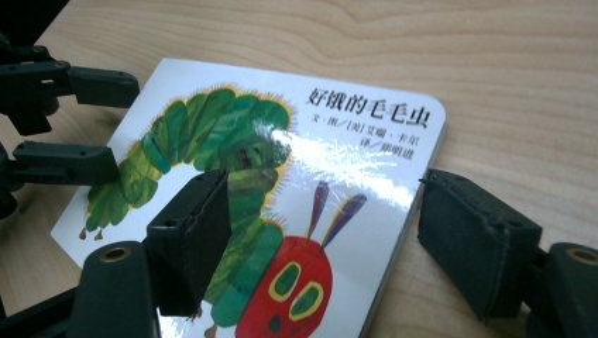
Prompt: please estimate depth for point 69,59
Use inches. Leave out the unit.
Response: 12.8

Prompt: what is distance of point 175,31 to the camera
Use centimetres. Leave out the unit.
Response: 24.6

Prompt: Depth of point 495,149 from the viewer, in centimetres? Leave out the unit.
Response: 10.6

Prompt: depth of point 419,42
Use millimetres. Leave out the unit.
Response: 138

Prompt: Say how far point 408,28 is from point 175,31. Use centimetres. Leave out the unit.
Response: 18.7

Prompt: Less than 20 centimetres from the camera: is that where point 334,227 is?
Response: yes

